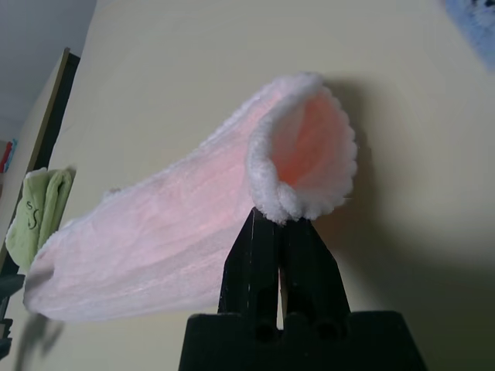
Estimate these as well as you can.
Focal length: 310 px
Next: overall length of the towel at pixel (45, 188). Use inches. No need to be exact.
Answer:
Looks like 7 inches.
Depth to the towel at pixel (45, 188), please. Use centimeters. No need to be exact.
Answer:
51 centimeters from the camera.
